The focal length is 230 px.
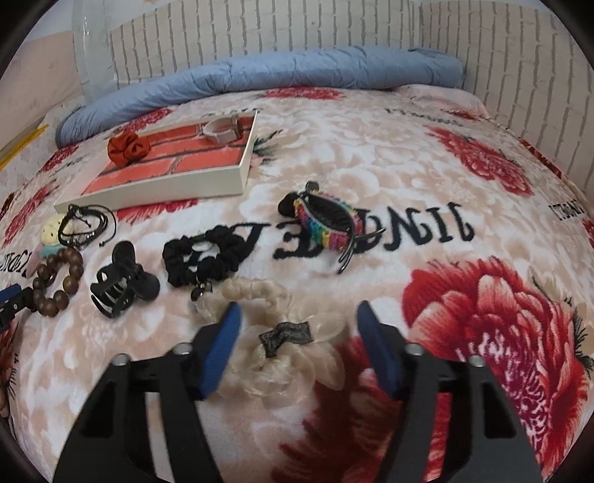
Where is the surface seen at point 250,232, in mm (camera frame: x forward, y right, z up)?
(196, -41, 10)

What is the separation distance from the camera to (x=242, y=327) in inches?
4.80

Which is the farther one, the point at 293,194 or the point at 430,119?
the point at 430,119

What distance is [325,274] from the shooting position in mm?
163

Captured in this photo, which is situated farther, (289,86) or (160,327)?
(289,86)

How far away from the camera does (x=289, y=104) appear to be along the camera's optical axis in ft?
1.59

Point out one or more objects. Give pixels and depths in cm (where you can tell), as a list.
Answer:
- cream fluffy scrunchie (275, 334): 11.0 cm
- rolled blue quilt (260, 74): 66.2 cm
- brown wooden bead bracelet (56, 282)
- black cord bracelet (84, 225)
- red scrunchie (128, 148): 29.3 cm
- brick-pattern floor (203, 161): 29.4 cm

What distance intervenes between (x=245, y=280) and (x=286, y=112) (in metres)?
0.45

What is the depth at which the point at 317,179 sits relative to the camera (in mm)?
252

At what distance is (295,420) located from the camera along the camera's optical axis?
0.289 feet

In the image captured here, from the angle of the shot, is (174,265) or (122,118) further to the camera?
(122,118)

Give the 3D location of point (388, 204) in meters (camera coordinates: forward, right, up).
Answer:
(0.213, 0.090, 0.039)

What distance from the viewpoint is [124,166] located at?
0.31 meters

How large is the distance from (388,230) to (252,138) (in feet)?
0.72

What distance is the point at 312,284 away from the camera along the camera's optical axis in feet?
0.51

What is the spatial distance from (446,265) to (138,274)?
23.4 cm

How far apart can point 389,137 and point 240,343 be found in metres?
0.39

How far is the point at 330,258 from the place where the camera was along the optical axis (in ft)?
0.57
